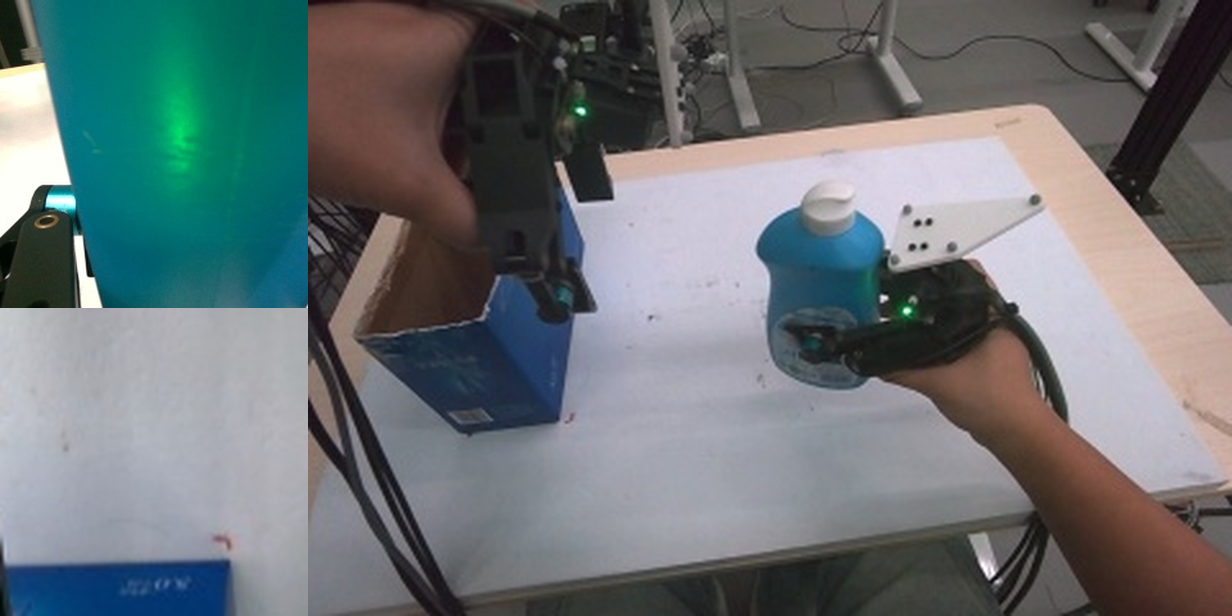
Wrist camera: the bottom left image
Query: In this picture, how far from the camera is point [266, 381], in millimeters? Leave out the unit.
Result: 331
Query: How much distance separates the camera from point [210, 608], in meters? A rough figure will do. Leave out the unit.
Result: 0.31
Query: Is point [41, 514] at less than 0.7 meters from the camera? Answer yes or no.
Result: yes
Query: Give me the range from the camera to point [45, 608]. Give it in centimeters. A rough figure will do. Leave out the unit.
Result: 32
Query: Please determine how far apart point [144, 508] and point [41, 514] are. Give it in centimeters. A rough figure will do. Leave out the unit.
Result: 5
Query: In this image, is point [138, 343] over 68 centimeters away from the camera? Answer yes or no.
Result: no
